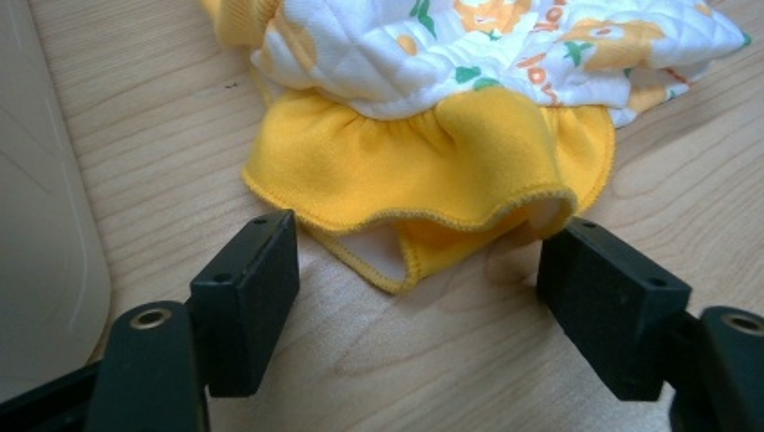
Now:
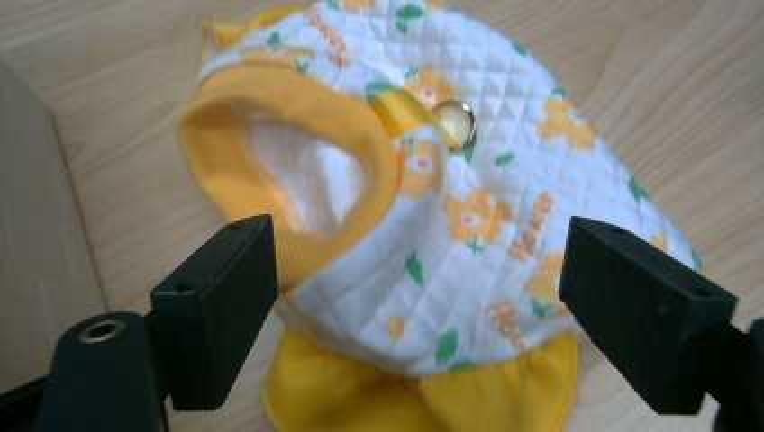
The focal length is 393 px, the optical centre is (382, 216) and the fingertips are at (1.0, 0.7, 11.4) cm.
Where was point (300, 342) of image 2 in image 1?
[289, 101]
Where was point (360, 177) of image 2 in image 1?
out of view
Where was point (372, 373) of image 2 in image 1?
[376, 126]
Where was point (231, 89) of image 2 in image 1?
out of view
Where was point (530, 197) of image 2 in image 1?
out of view
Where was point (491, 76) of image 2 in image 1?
out of view
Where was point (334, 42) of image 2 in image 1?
out of view
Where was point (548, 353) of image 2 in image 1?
[581, 122]
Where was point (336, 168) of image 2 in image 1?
out of view
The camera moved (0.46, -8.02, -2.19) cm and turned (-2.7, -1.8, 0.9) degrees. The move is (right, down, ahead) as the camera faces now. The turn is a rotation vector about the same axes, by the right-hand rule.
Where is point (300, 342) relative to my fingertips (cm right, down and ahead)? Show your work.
Match in image 1: (289, 101)
Lens distortion: small
Without the rotation = (289, 101) rotated by (2.7, 1.8, -0.9) degrees = (299, 83)
Disparity in y = 83 − 342 = -259 px
Pixels from centre = 83 − 216 = -133 px
Depth = (focal length × move down − pixels from centre × move ahead) ÷ disparity = (393 × (-8.02) − (-133) × (-2.19)) ÷ (-259) = (-3151.86 − 291.27) ÷ (-259) = -3443.13 ÷ (-259) = 13.3 cm
Right of the camera = (x − centre x) × depth ÷ focal length = (300 − 382) × 13.3 ÷ 393 = -2.8 cm
Down from the camera = (y − centre y) × depth ÷ focal length = (342 − 216) × 13.3 ÷ 393 = 4.3 cm
From the fingertips = (right, down, depth) − fingertips = (-2.8, 4.3, 13.3) − (1.0, 0.7, 11.4) = (-3.8, 3.6, 1.9) cm
Is that point where the fingertips would close? no
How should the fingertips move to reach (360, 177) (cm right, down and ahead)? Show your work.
Match in image 1: out of view, so can't triangulate
Estimated depth ≈ 14.3 cm
Right of the camera = (x − centre x) × depth ÷ focal length = (360 − 382) × 14.3 ÷ 393 = -0.8 cm
Down from the camera = (y − centre y) × depth ÷ focal length = (177 − 216) × 14.3 ÷ 393 = -1.4 cm
From the fingertips = (right, down, depth) − fingertips = (-0.8, -1.4, 14.3) − (1.0, 0.7, 11.4) = (-1.8, -2.1, 2.9) cm
Is that point where the fingertips would close? no
